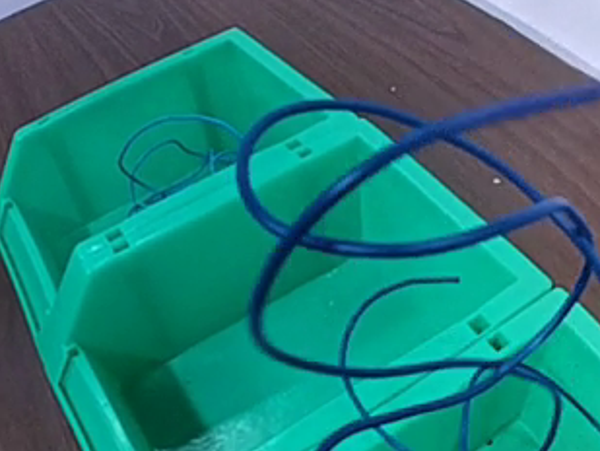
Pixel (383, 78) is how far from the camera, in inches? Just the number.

18.2

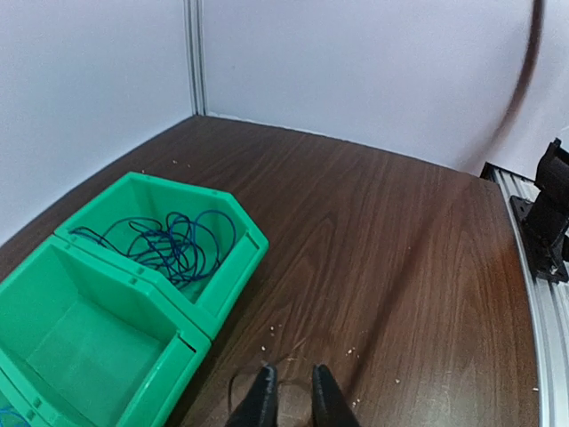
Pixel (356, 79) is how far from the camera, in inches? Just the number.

21.7

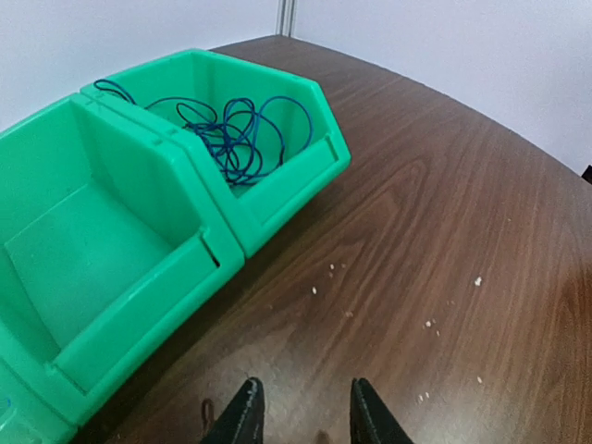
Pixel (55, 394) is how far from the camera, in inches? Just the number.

3.3

